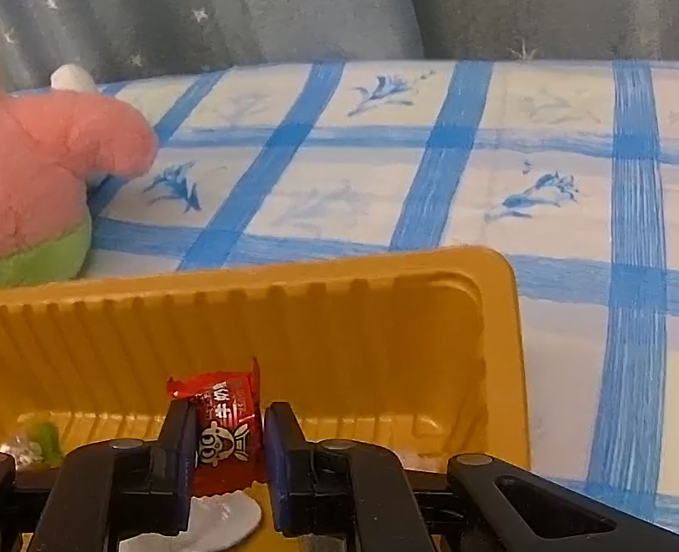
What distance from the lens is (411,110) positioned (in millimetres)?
416

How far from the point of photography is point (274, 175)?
1.299ft

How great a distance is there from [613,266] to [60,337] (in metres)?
0.260

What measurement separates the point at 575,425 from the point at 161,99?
0.441 meters

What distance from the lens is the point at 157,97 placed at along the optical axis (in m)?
0.530

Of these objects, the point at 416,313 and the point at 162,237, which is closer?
the point at 416,313

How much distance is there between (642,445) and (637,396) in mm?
22

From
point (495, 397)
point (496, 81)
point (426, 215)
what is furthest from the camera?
point (496, 81)

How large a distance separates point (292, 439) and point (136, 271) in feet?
0.900

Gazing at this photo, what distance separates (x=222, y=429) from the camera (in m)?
0.134

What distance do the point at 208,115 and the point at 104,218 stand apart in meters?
0.128

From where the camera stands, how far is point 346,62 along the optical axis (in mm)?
483

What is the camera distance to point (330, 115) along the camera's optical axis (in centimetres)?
43.4

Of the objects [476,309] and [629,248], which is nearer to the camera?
[476,309]

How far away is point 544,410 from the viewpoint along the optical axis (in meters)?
0.239

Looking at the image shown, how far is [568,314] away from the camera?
0.269m

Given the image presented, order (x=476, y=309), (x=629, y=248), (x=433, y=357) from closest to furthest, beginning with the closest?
1. (x=476, y=309)
2. (x=433, y=357)
3. (x=629, y=248)

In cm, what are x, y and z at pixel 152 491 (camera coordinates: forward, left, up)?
(8.5, 2.7, -3.2)

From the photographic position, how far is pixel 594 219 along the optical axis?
30.4 centimetres

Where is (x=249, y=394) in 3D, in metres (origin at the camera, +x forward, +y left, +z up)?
(0.140, 0.020, -0.027)

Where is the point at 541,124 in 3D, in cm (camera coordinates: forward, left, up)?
(37.1, -13.0, 9.3)

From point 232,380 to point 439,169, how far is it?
9.88 inches

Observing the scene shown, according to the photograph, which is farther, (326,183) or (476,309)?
(326,183)
